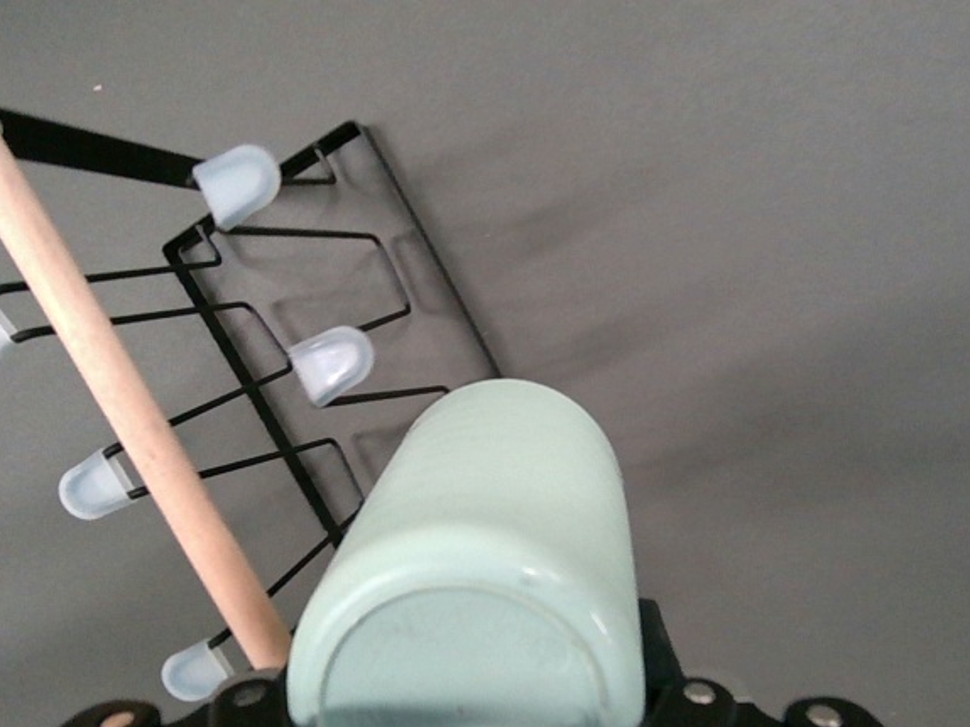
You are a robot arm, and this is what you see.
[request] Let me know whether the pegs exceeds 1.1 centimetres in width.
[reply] Yes.
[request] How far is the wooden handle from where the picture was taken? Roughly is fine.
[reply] 19 centimetres.
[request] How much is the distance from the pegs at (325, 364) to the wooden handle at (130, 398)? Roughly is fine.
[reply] 5 centimetres.
